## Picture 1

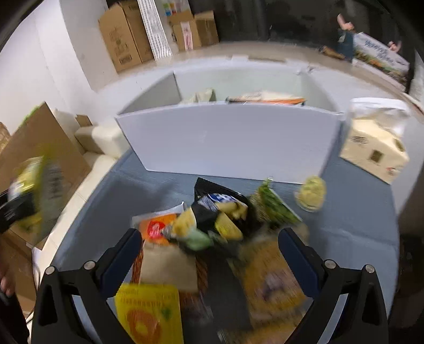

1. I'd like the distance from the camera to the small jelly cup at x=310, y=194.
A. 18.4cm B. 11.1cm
A
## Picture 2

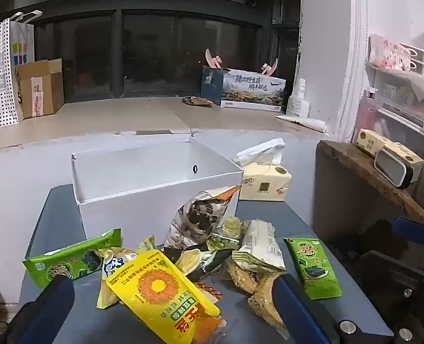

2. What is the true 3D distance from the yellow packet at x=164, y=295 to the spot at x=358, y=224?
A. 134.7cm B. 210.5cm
A
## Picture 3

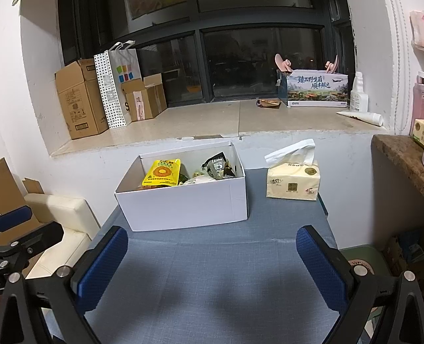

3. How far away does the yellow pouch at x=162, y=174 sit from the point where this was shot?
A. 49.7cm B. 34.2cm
A
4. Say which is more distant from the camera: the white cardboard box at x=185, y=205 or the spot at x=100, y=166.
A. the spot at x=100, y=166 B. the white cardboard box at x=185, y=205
A
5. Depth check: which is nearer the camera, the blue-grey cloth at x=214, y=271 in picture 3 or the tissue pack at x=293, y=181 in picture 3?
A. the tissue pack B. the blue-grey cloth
B
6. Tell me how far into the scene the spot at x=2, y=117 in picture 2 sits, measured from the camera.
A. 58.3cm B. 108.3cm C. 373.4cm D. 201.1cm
A
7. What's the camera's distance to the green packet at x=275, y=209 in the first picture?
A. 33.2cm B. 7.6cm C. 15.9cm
C
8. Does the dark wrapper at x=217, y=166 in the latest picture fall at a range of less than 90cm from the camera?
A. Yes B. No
A
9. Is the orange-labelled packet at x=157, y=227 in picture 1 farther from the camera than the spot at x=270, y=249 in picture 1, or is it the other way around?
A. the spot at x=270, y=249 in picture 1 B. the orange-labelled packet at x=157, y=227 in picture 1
B
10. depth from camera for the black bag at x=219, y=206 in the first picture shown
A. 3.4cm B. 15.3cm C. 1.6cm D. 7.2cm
B
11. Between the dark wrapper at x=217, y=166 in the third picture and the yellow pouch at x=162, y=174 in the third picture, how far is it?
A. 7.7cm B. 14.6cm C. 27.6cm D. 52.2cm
B
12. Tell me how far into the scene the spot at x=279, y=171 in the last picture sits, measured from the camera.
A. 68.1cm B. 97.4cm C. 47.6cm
C
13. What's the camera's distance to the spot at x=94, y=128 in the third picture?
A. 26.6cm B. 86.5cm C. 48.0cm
B
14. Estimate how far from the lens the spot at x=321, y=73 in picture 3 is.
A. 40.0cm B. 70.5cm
B
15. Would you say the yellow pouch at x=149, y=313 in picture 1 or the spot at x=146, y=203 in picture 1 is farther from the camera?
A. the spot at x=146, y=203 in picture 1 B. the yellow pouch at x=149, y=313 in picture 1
A
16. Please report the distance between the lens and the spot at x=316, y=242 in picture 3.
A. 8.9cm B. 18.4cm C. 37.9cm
A
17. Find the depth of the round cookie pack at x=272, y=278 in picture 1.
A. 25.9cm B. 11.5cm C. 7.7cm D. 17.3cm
B
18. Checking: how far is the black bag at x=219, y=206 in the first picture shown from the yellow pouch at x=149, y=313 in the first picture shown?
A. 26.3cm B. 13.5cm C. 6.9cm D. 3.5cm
B
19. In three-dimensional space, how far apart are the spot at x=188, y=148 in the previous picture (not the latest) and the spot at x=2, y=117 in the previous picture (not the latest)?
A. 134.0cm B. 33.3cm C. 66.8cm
C
